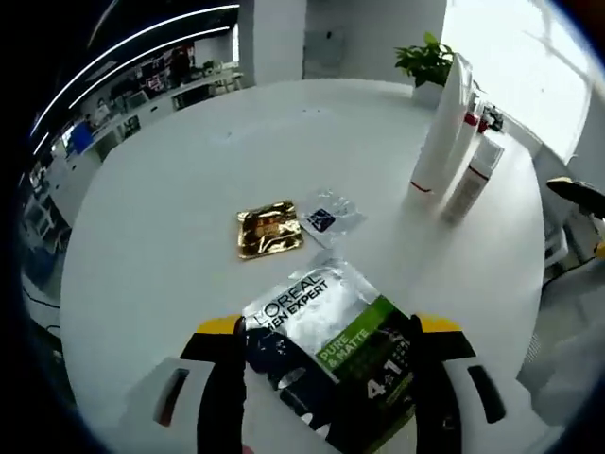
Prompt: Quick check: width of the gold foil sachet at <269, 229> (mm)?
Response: Maybe 64 mm.

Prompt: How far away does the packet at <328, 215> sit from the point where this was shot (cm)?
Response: I'd say 22 cm.

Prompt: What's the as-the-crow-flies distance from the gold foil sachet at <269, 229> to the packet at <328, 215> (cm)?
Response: roughly 6 cm

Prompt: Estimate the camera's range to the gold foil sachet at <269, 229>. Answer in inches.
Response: About 8 in from the camera.

